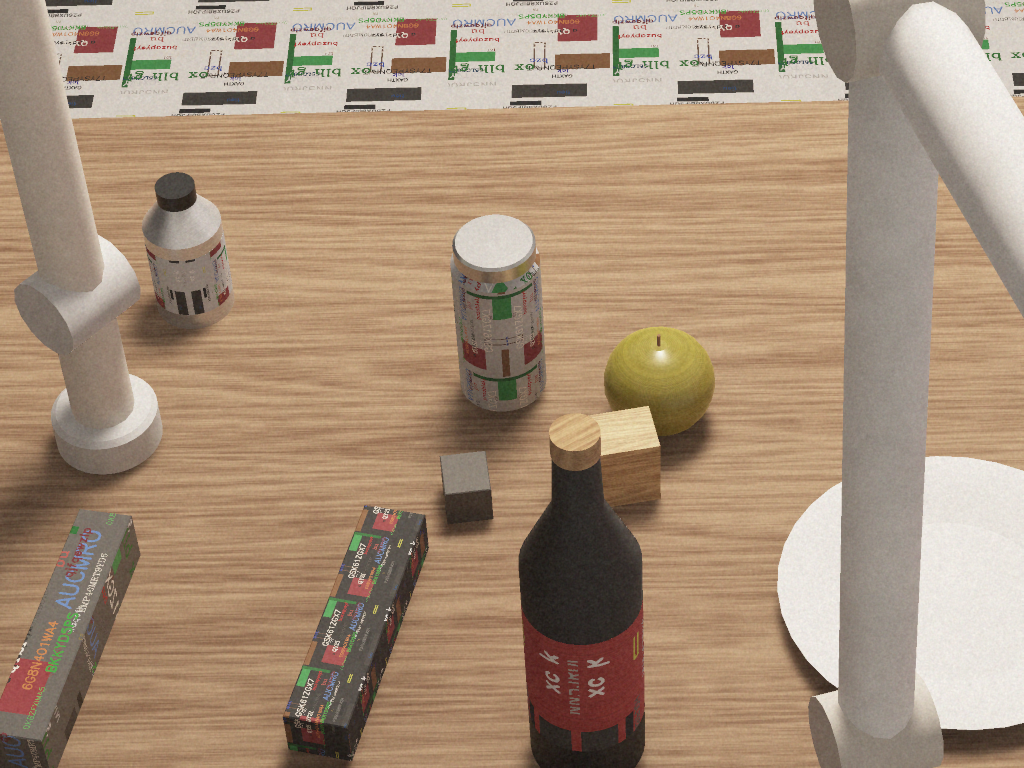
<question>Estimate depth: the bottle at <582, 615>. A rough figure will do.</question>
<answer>5 ft.</answer>
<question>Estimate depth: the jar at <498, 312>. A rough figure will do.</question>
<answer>6 ft.</answer>
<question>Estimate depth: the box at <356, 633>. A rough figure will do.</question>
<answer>6 ft.</answer>
